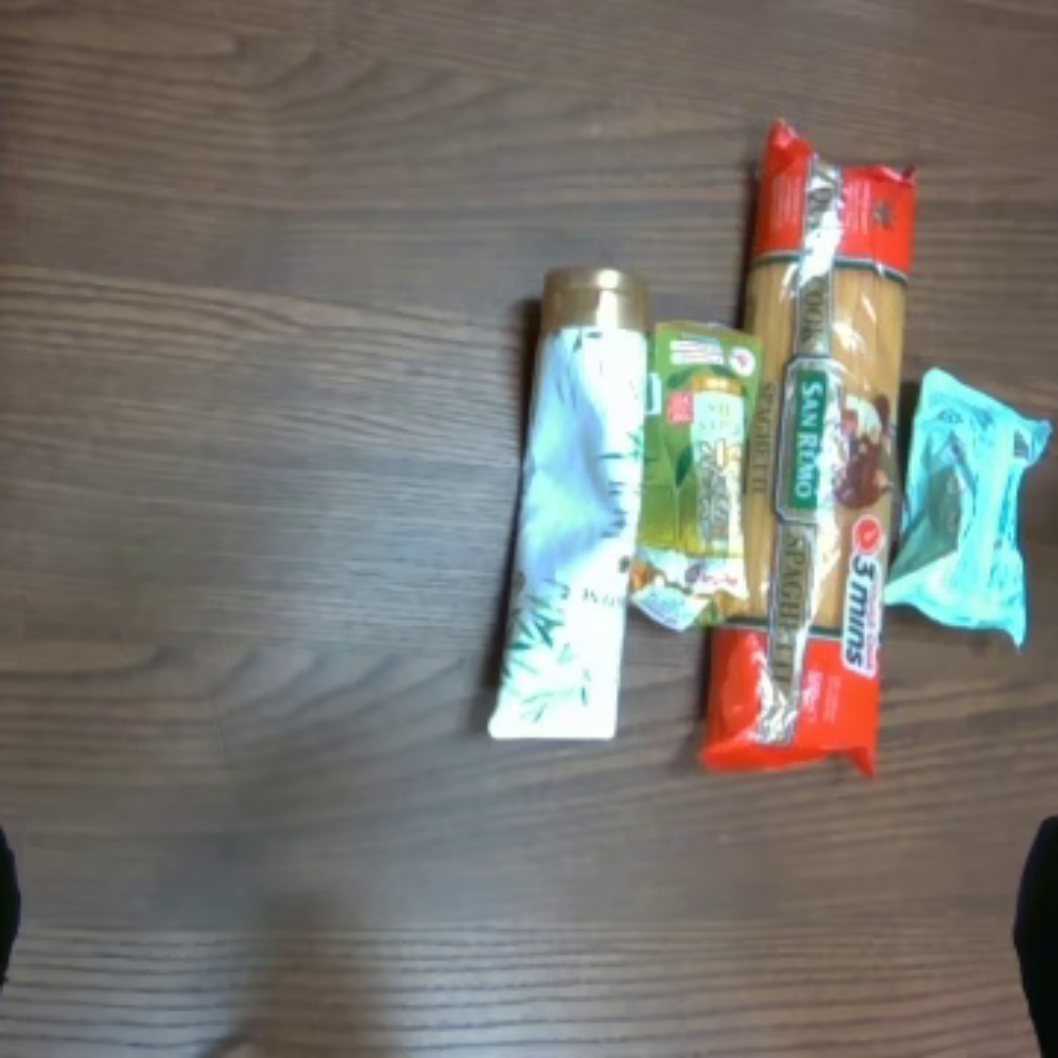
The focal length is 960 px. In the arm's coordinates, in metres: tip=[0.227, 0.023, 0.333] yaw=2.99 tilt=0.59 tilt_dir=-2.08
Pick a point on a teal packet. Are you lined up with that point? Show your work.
Teal packet: pixel (956, 574)
Where the gripper would land: (324, 675)
Gap right in the image ≈ 0.301 m
Gap up in the image ≈ 0.049 m
Image right, in the arm's axes = (cos(yaw), sin(yaw)) = (cos(2.99), sin(2.99)) = (-0.989, 0.151)
Image up, in the arm's axes = (-sin(yaw), cos(yaw)) = (-0.151, -0.989)
Move = gap right · image right + gap up · image up = 0.301 · (-0.989, 0.151) + 0.049 · (-0.151, -0.989) = (-0.305, -0.003) m
New position = tip + move = (0.227, 0.023) + (-0.305, -0.003) = (-0.078, 0.020) m
Distance to move = √((-0.305)² + (-0.003)²) = 0.305 m
Lined up (within 0.02 m)? 0.305 ≥ 0.02, so no
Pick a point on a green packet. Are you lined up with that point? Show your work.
Green packet: pixel (689, 586)
Where the gripper would land: (324, 675)
Gap right in the image ≈ 0.158 m
Gap up in the image ≈ 0.041 m
Image right, in the arm's axes = (cos(yaw), sin(yaw)) = (cos(2.99), sin(2.99)) = (-0.989, 0.151)
Image up, in the arm's axes = (-sin(yaw), cos(yaw)) = (-0.151, -0.989)
Move = gap right · image right + gap up · image up = 0.158 · (-0.989, 0.151) + 0.041 · (-0.151, -0.989) = (-0.162, -0.017) m
New position = tip + move = (0.227, 0.023) + (-0.162, -0.017) = (0.065, 0.006) m
Distance to move = √((-0.162)² + (-0.017)²) = 0.163 m
Lined up (within 0.02 m)? 0.163 ≥ 0.02, so no
